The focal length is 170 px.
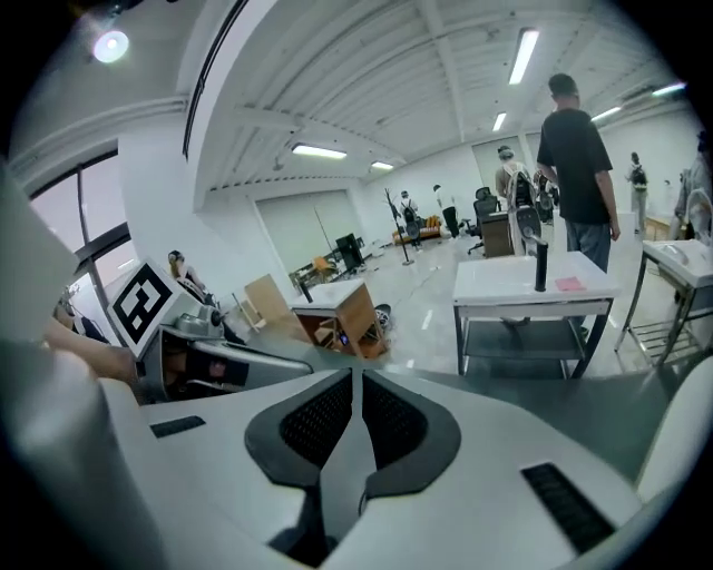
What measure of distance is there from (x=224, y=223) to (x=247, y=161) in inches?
47.31

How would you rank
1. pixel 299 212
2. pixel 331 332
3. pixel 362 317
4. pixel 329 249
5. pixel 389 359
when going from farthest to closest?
pixel 329 249
pixel 299 212
pixel 331 332
pixel 389 359
pixel 362 317

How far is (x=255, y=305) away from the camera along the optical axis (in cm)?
295.7

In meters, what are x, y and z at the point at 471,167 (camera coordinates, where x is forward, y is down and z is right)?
(3.595, -3.519, 3.240)

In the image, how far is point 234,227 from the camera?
2.73 meters

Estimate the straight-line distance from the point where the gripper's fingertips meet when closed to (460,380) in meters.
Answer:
0.94

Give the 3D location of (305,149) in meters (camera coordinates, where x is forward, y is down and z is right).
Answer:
(2.013, -2.108, -0.762)

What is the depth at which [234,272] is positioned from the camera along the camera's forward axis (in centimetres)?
272.1

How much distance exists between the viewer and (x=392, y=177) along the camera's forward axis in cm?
486.4

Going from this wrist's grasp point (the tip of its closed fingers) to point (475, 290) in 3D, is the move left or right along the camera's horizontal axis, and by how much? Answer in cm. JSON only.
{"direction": "right", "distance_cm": 48.9}

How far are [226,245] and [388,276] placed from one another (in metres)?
3.21

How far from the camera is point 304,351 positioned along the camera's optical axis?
1.55 meters

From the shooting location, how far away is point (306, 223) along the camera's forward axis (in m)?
4.20

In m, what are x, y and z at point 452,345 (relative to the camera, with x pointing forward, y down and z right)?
(1.324, 0.472, 0.834)

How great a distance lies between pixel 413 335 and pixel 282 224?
3683 millimetres

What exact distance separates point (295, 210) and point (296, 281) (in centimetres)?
183.9

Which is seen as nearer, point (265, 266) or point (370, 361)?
point (370, 361)

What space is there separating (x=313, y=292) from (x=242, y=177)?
9.650 ft

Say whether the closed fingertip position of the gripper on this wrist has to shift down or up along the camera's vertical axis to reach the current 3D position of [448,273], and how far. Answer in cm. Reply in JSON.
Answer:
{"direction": "up", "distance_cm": 35.5}

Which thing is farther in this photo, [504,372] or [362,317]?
[362,317]

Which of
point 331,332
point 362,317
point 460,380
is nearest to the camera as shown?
point 460,380

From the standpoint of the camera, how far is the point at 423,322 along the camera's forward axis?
1.76 m

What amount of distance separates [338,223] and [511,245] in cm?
455.9

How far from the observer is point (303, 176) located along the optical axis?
12.329ft

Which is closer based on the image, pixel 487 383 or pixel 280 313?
pixel 487 383

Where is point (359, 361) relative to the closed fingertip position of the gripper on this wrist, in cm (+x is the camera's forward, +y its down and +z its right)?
(106.5, 45.2, 2.2)

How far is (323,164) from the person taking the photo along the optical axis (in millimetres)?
3469
